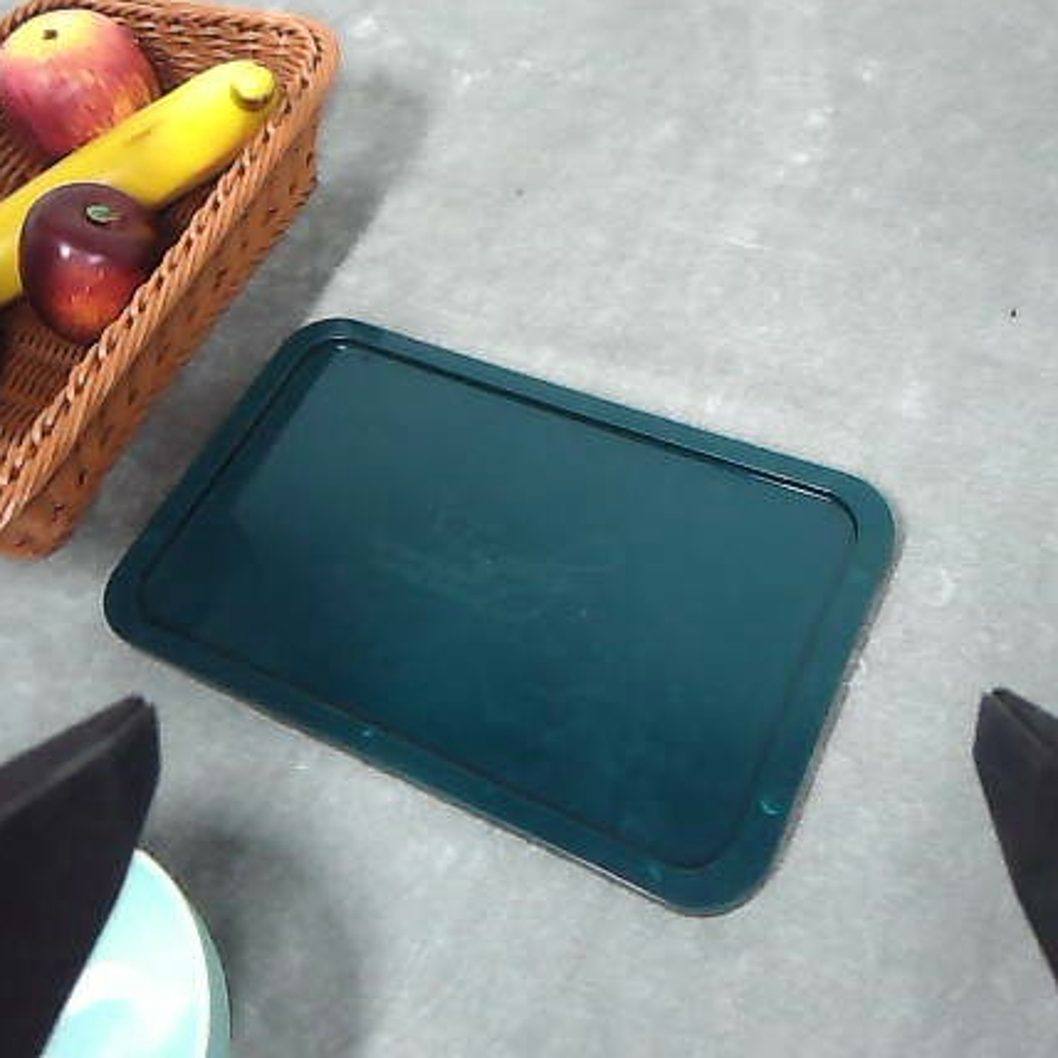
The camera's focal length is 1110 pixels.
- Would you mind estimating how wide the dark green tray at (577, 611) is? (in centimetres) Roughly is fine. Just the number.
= 16
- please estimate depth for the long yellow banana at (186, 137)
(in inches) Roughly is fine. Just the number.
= 19
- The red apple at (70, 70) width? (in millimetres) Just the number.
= 68
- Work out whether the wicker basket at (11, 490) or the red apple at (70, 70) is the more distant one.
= red apple
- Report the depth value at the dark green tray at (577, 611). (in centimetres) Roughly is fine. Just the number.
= 40
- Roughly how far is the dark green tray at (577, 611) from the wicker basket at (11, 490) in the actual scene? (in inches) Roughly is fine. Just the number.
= 8
